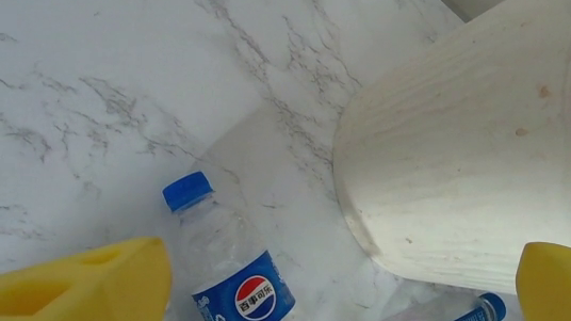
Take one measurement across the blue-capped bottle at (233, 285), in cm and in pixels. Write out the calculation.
Real size ≈ 5.5 cm
Endpoints: (195, 303), (275, 266)
Size in the image = √((275 − 195)² + (303 − 266)²) = 88 px
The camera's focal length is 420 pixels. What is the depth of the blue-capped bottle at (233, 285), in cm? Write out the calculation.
Distance from the camera = focal length × real size / size in the image = 420 × 5.5 / 88 = 26.2 cm
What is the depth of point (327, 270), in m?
0.364
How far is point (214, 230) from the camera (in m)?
0.270
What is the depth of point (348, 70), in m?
0.435
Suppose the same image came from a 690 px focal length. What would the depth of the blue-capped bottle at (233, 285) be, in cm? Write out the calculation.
Distance from the camera = focal length × real size / size in the image = 690 × 5.5 / 88 = 43.1 cm
